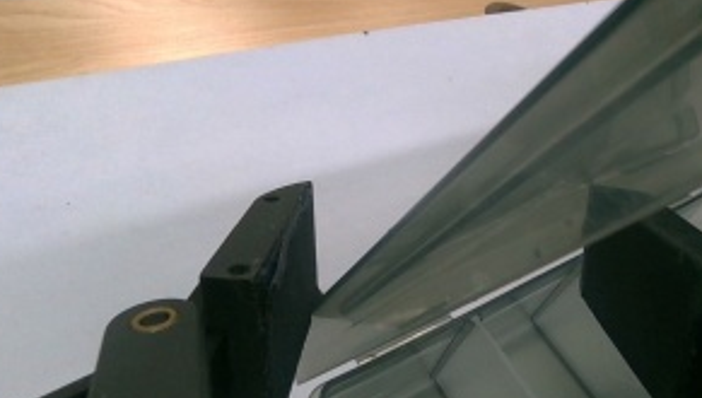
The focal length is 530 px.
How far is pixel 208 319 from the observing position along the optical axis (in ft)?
0.254

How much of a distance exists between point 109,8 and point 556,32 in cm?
27.7

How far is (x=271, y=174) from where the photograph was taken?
0.221m

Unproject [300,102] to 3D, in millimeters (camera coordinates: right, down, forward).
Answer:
(-23, -45, 253)

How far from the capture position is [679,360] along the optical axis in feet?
0.250

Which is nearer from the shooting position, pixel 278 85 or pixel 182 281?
pixel 182 281

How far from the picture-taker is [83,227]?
19.1cm

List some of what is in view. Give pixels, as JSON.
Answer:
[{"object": "lid", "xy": [611, 133]}]

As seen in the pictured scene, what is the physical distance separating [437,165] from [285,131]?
0.071m

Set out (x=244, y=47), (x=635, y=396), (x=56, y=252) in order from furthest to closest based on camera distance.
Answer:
1. (x=244, y=47)
2. (x=56, y=252)
3. (x=635, y=396)

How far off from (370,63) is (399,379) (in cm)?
17.5

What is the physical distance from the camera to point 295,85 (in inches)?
10.24

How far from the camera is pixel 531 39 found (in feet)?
1.099

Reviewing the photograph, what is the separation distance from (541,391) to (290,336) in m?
0.122

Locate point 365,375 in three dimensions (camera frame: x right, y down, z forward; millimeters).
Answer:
(4, 44, 130)

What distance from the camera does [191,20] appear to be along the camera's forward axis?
12.51 inches

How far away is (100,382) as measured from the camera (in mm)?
61

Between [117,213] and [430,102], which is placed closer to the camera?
[117,213]
